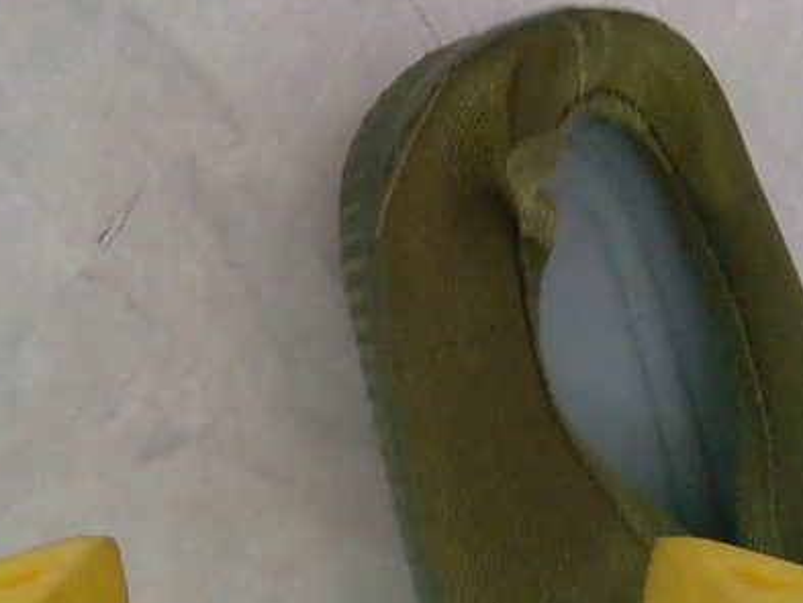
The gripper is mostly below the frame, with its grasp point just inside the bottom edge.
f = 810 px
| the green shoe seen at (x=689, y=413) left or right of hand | right |
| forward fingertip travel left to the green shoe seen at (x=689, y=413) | 1.9 in |
